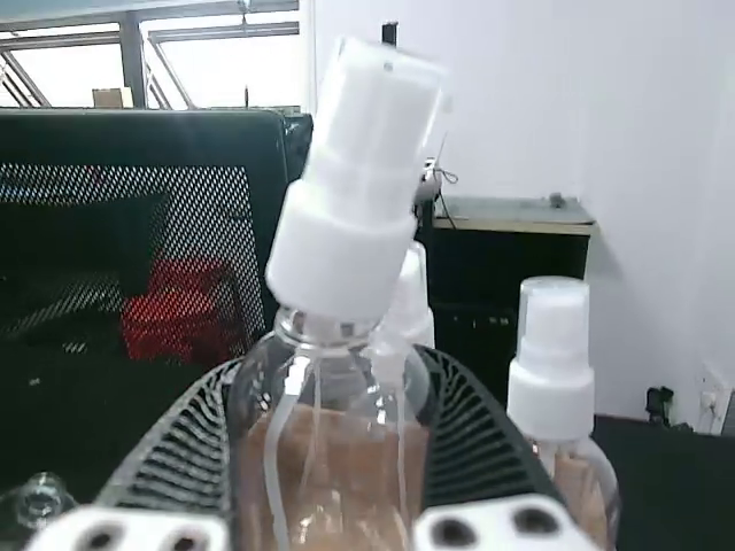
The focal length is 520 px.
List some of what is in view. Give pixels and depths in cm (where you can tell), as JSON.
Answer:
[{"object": "dark cabinet", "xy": [516, 277]}, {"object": "framed window", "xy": [68, 68]}, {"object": "pale wall", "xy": [516, 103], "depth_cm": 162.9}]

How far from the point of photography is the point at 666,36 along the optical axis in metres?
1.37

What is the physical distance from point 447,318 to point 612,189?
0.62 metres

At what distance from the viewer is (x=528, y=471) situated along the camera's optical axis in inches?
3.46

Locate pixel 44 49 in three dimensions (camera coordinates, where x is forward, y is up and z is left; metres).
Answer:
(2.406, 1.020, 1.459)

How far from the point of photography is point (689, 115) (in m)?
1.34

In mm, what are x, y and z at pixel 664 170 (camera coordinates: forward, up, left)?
(1404, 270, -813)

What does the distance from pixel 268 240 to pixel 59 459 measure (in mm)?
194

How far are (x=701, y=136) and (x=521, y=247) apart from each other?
1.814 feet

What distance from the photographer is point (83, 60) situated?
233.7 centimetres

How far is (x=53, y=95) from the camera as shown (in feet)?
8.06

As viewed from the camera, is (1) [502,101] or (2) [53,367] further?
(1) [502,101]

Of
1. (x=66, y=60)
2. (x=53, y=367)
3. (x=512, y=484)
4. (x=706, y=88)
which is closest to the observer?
(x=512, y=484)

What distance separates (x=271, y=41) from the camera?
2074 millimetres

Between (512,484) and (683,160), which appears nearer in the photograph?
(512,484)

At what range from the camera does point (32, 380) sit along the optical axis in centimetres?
35.9

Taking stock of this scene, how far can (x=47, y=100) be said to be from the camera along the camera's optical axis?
97.63 inches

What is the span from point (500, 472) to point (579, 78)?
5.483 ft
